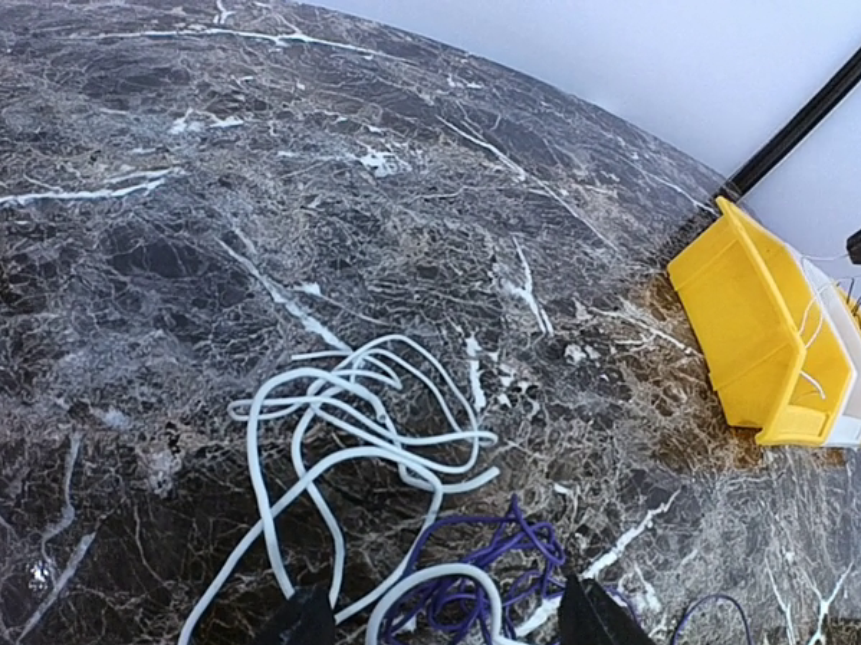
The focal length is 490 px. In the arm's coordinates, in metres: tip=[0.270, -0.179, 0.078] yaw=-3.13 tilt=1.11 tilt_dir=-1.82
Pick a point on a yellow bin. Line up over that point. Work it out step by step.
Yellow bin: at (743, 290)
Spot straight below the gripper: (361, 623)
Error right in the image ≈ 0.245 m
Error up in the image ≈ 0.198 m
Image right, in the arm's axes = (cos(yaw), sin(yaw)) = (cos(-3.13), sin(-3.13)) = (-1.000, -0.012)
Image up, in the arm's axes = (-sin(yaw), cos(yaw)) = (0.012, -1.000)
Move = error right * image right + error up * image up = 0.245 * (-1.000, -0.012) + 0.198 * (0.012, -1.000) = (-0.243, -0.201) m
Goal = tip + move = (0.270, -0.179) + (-0.243, -0.201) = (0.027, -0.380) m
Length of the move = sqrt((-0.243)^2 + (-0.201)^2) = 0.315 m
Already lined up (within 0.02 m)? 0.315 >= 0.02, so no
